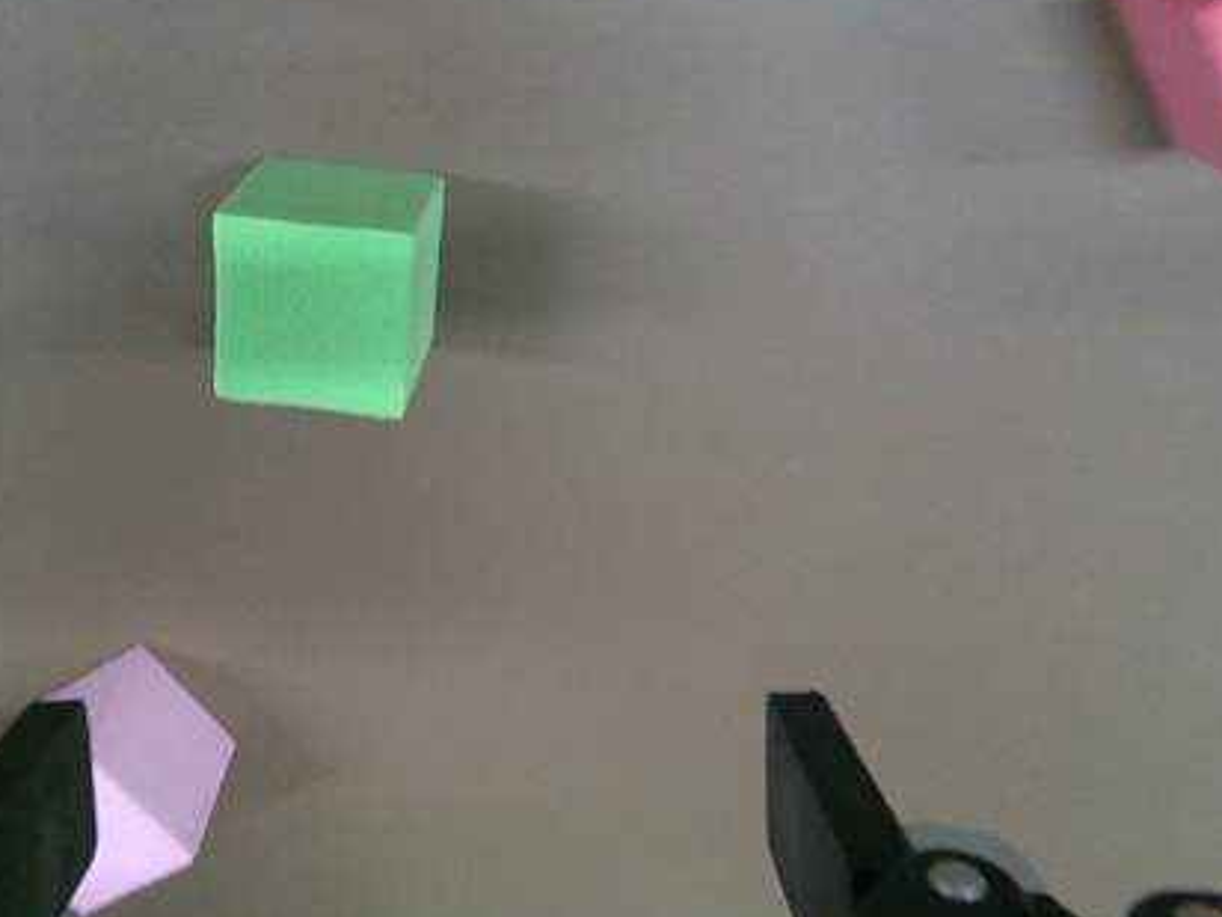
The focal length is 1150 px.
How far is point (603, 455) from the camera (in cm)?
41.9
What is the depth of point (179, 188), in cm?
39.1
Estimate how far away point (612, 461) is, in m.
0.42
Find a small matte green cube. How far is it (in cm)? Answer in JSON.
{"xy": [327, 250], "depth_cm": 33.1}
